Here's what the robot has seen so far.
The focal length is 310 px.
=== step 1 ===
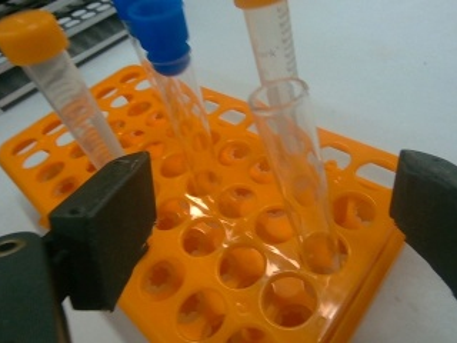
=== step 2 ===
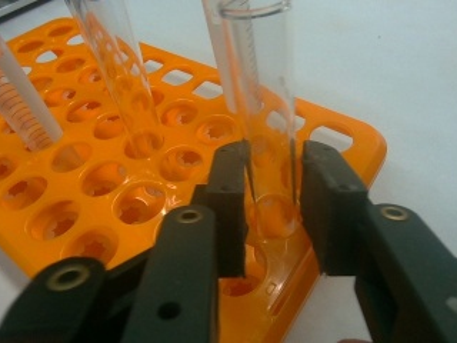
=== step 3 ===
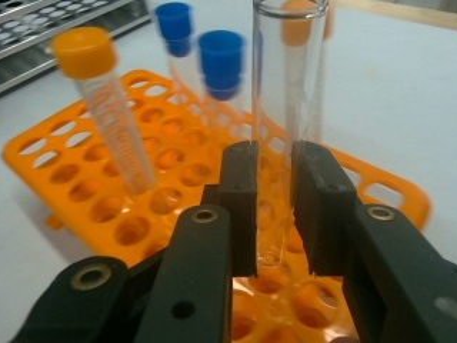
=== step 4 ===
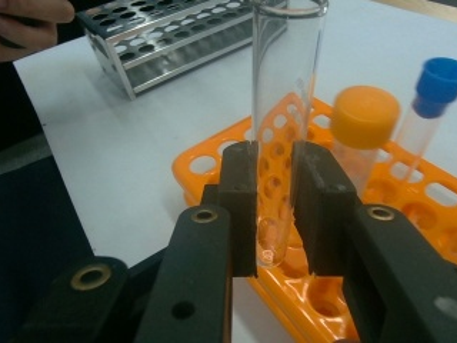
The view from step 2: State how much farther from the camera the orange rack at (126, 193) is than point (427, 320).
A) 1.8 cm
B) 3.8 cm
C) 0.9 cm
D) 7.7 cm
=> D)
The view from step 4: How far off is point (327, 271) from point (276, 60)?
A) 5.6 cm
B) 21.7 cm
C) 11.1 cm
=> A)
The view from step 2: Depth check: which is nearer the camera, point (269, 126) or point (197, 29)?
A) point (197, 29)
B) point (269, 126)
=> B)
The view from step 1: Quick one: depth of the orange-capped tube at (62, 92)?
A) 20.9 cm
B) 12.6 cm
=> B)
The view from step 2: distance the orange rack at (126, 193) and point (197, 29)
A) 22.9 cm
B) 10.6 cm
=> A)
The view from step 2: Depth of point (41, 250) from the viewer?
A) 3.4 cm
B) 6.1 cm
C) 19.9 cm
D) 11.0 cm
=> D)
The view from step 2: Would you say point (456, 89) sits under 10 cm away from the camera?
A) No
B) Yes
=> A)
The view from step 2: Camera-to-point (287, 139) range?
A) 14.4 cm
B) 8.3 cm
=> B)
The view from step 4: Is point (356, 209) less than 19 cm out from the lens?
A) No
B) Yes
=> B)
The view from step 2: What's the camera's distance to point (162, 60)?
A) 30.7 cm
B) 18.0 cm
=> B)
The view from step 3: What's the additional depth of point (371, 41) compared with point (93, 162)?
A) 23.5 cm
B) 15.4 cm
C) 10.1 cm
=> B)
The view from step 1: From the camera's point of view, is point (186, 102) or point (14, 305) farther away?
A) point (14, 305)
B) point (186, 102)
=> B)
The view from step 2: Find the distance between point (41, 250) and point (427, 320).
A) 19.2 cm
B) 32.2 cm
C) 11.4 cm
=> C)
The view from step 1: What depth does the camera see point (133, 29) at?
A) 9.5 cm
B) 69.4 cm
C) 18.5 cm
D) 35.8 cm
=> A)
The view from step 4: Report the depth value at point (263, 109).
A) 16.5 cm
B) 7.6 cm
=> B)
